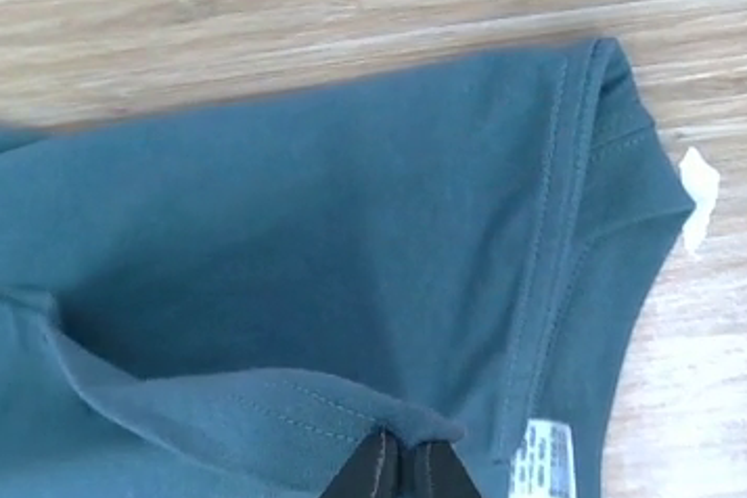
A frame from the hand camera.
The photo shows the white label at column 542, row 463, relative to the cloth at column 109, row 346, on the right.
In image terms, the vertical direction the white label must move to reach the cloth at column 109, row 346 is up.
